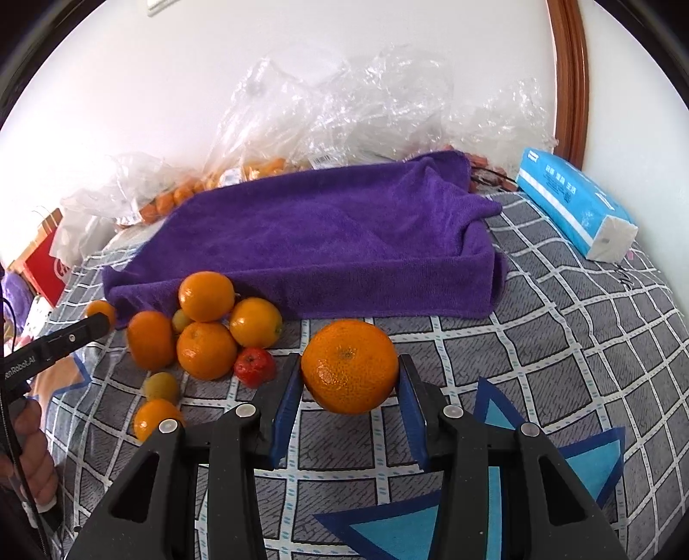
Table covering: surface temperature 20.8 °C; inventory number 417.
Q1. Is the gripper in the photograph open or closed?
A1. The gripper is open, with its two jaws apart.

Q2. If I'm looking through this camera, how far away is the surface at (385, 381), in inches?
A2. 3.9

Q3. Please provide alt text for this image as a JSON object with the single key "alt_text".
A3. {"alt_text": "Two dark gripper jaws on either side of an orange fruit, with more fruit and a purple towel on a grey checked cloth."}

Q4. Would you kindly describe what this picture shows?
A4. The picture shows a gripper's jaws around an orange fruit above a grey checked cloth, with other round fruits, a purple towel, clear plastic bags and a blue packet nearby.

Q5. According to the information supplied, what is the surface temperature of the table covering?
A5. The surface temperature of the table covering is 20.8 °C.

